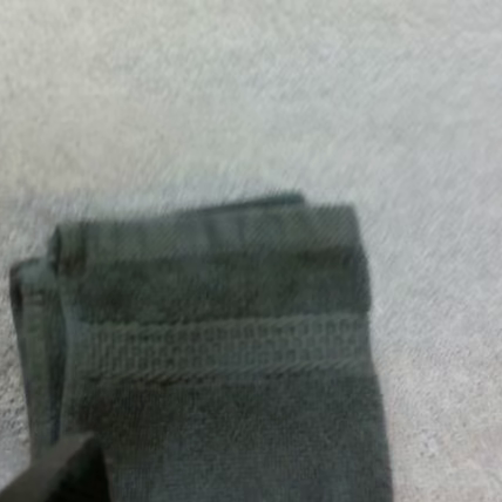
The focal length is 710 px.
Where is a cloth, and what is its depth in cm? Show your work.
Position in the image: (201, 339)
Edges: (28, 410), (373, 370)
Size in pixels = sqrt((373 - 28)**2 + (410 - 370)**2) = 347 px
Real size ~ 14.4 cm
Distance from the camera = focal length * real size / size in pixels = 710 * 14.4 / 347 = 29.5 cm
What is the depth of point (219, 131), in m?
0.370
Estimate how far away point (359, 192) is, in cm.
36.7
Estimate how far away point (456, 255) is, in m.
0.364
